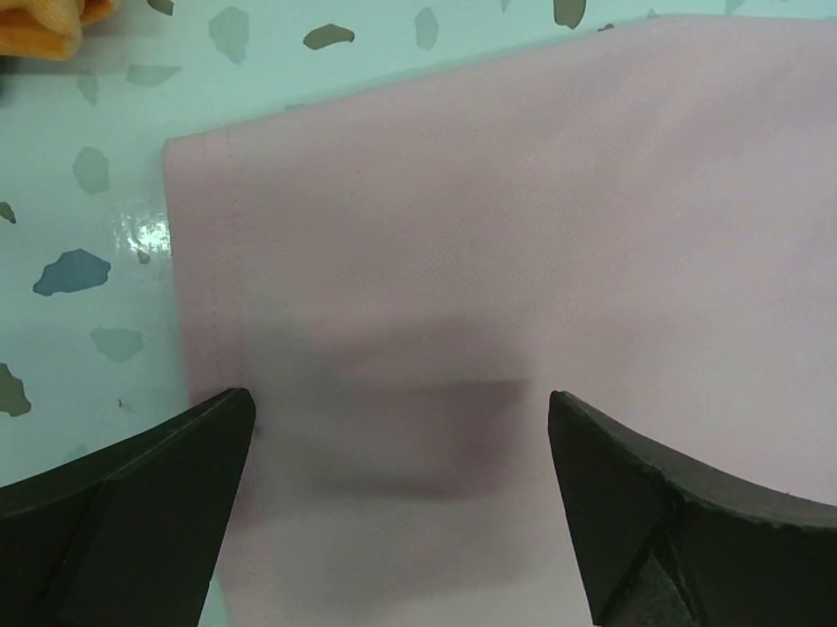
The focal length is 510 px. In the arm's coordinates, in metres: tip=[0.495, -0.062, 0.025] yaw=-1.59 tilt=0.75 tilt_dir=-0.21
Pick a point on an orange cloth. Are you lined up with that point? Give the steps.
Orange cloth: pixel (42, 29)
Spot straight below the gripper: (393, 391)
Gap right in the picture: about -0.082 m
Gap up in the picture: about 0.092 m
Picture right, in the arm's axes = (cos(yaw), sin(yaw)) = (cos(-1.59), sin(-1.59)) = (-0.019, -1.000)
Picture up, in the arm's axes = (-sin(yaw), cos(yaw)) = (1.000, -0.019)
Move = gap right * picture right + gap up * picture up = -0.082 * (-0.019, -1.000) + 0.092 * (1.000, -0.019) = (0.094, 0.080) m
Goal = tip + move = (0.495, -0.062) + (0.094, 0.080) = (0.589, 0.018) m
Length of the move = sqrt(0.094^2 + 0.080^2) = 0.123 m
Lined up (within 0.02 m)? 0.123 >= 0.02, so no
